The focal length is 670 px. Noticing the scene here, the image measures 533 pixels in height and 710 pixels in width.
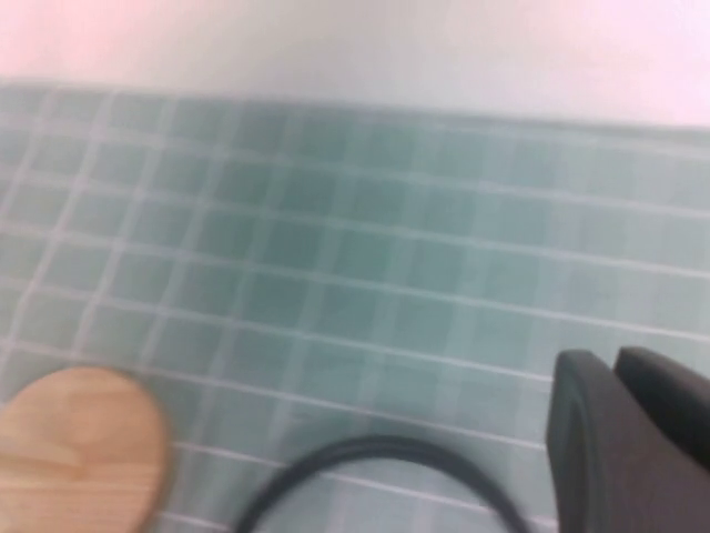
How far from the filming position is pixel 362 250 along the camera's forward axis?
1.479ft

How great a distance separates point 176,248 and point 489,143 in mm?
231

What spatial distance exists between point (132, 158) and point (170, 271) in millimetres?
103

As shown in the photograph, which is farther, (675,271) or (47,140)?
(47,140)

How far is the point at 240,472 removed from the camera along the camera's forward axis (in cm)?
40.3

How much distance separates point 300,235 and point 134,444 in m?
0.170

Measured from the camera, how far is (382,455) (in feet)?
1.294

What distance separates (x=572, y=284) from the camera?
0.423m

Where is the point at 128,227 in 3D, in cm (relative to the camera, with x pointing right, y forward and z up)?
(-15.6, 48.2, 3.4)

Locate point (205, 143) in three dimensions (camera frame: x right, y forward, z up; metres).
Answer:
(-0.105, 0.502, 0.097)

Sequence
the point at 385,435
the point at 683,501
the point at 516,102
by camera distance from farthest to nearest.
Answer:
1. the point at 516,102
2. the point at 385,435
3. the point at 683,501

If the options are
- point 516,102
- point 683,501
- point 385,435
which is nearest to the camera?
point 683,501

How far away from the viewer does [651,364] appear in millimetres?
108

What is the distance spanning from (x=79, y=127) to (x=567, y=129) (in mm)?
364

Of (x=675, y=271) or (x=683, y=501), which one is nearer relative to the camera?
(x=683, y=501)

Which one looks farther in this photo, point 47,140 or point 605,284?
point 47,140

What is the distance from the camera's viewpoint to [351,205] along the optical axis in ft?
1.526

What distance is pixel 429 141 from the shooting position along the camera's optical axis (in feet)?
1.563

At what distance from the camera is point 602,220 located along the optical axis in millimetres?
436

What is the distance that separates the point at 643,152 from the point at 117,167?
1.225 ft

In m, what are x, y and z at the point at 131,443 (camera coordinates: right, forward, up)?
(-0.129, 0.408, -0.103)

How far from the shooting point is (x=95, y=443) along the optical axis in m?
0.410

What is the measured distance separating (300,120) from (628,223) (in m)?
0.239
